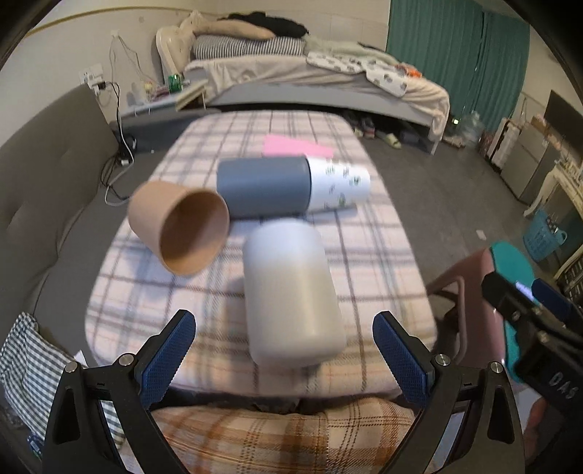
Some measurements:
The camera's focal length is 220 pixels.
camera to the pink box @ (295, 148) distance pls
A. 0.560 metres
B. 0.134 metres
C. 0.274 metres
C
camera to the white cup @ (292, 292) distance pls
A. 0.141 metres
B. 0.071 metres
A
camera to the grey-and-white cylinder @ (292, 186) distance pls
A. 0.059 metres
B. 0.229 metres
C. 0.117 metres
B
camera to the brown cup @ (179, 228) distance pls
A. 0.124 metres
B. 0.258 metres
B
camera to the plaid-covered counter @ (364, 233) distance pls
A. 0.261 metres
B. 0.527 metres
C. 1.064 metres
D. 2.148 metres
A
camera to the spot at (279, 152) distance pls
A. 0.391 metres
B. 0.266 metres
B
